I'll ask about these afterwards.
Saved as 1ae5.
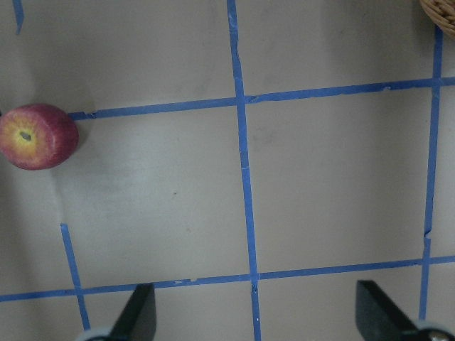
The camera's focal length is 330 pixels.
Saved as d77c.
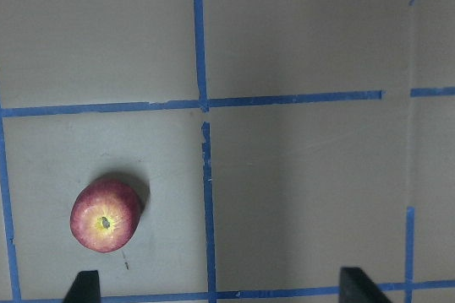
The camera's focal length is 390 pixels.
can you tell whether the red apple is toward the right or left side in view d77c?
left
